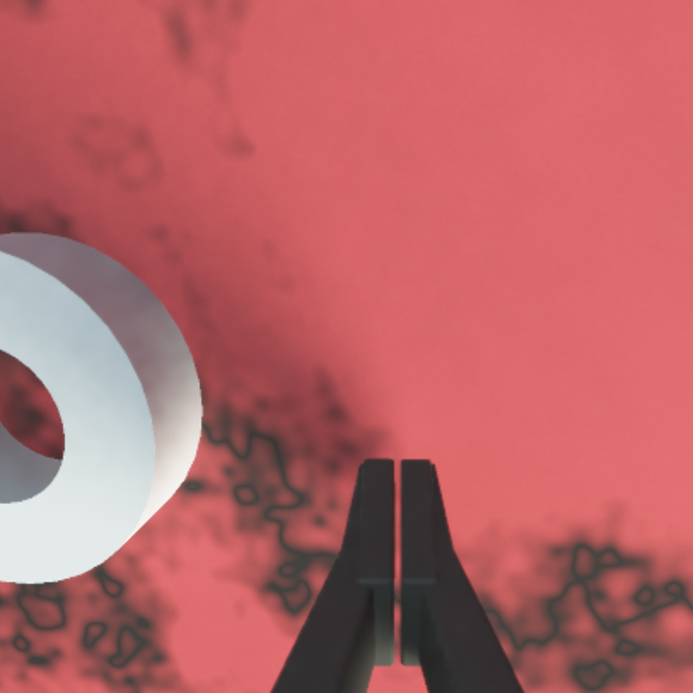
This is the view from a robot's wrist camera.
the point at (217,408) lateral displacement relative to the gripper ... left by 4 cm
the point at (217,408) along-axis offset from the jaw tips ... 2 cm
